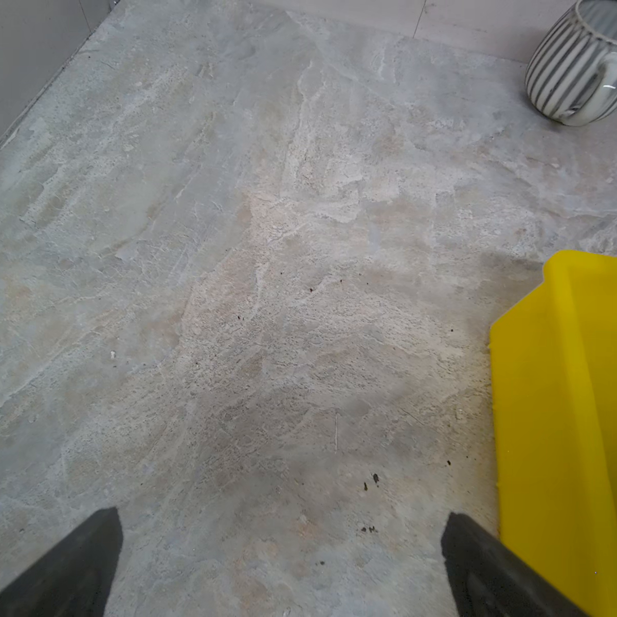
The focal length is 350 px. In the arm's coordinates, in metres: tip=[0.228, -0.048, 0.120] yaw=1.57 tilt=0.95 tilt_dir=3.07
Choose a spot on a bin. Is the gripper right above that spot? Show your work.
Bin: at (564, 401)
Going straight down, the gripper lands at: (273, 506)
Gap right in the picture ≈ 0.136 m
Gap up in the picture ≈ 0.042 m
Picture right, in the arm's axes = (cos(yaw), sin(yaw)) = (cos(1.57), sin(1.57)) = (0.001, 1.000)
Picture up, in the arm's axes = (-sin(yaw), cos(yaw)) = (-1.000, 0.001)
Move = gap right × picture right + gap up × picture up = 0.136 × (0.001, 1.000) + 0.042 × (-1.000, 0.001) = (-0.042, 0.136) m
New position = tip + move = (0.228, -0.048) + (-0.042, 0.136) = (0.186, 0.088) m
Distance to move = √((-0.042)² + 0.136²) = 0.142 m
Lined up (within 0.02 m)? 0.142 ≥ 0.02, so no
